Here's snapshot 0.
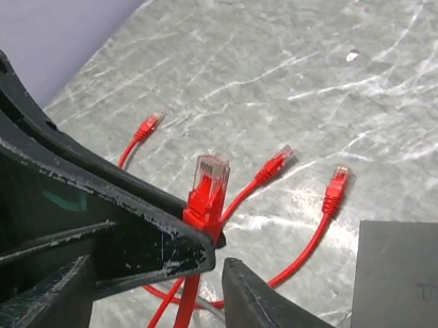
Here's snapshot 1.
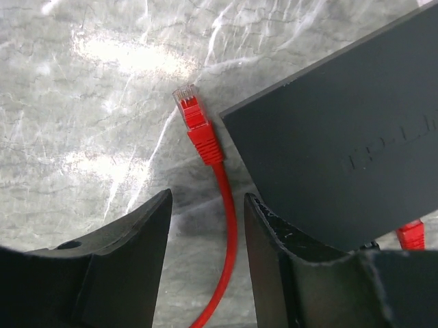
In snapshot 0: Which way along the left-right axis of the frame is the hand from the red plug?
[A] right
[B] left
[B]
